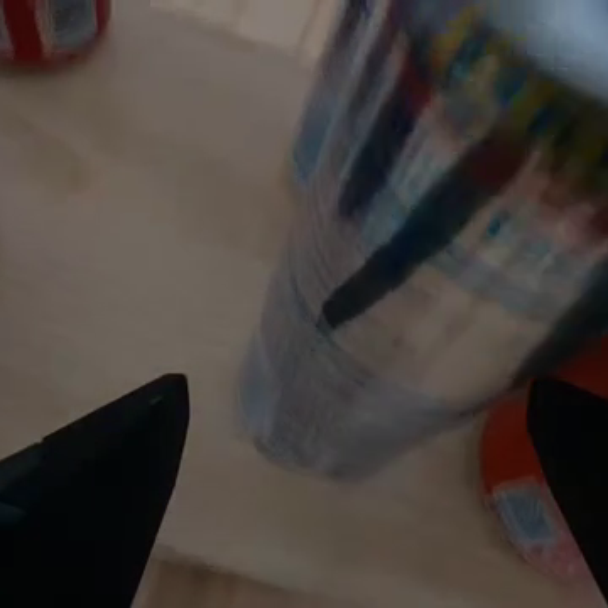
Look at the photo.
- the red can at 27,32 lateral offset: 11 cm left
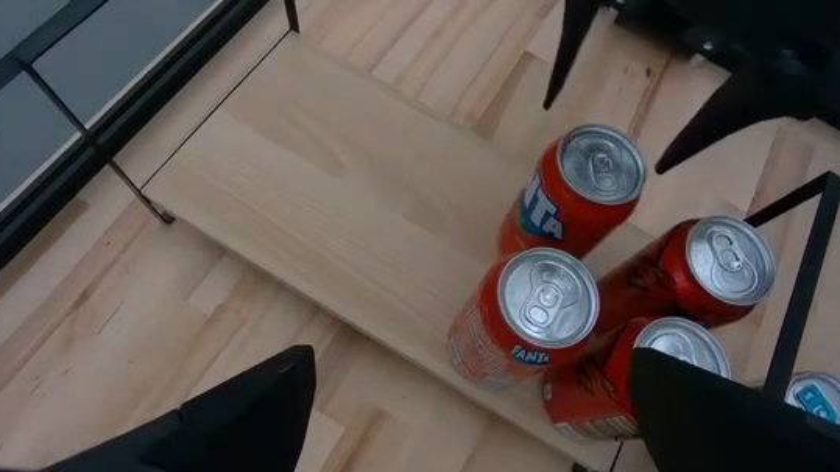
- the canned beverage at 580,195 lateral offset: 8 cm right
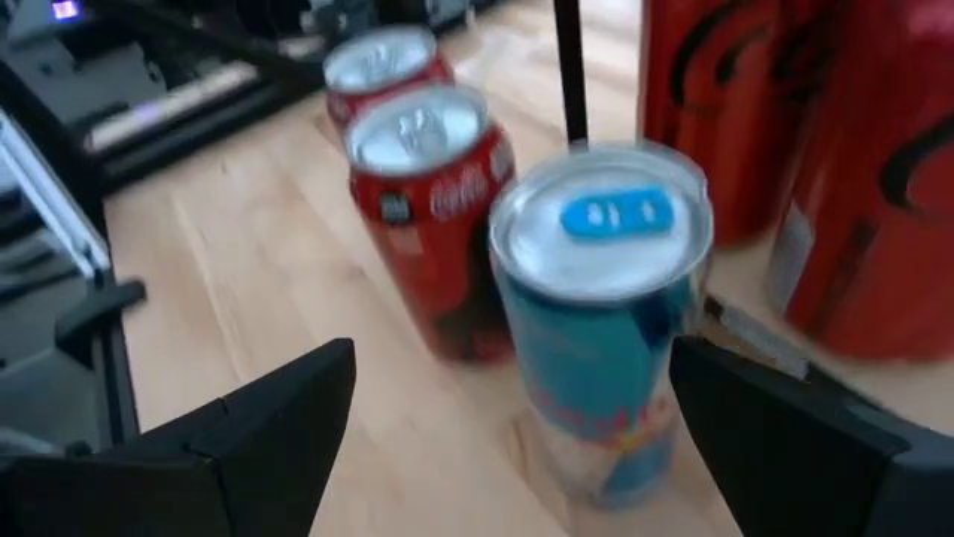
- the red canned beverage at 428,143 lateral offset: 3 cm left
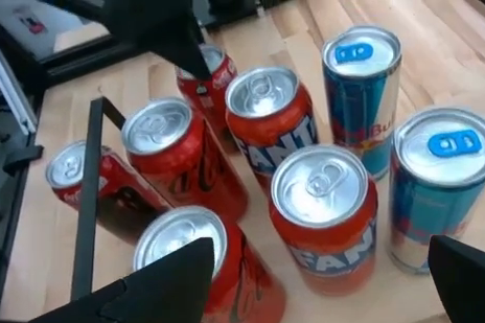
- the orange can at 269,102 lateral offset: 3 cm left
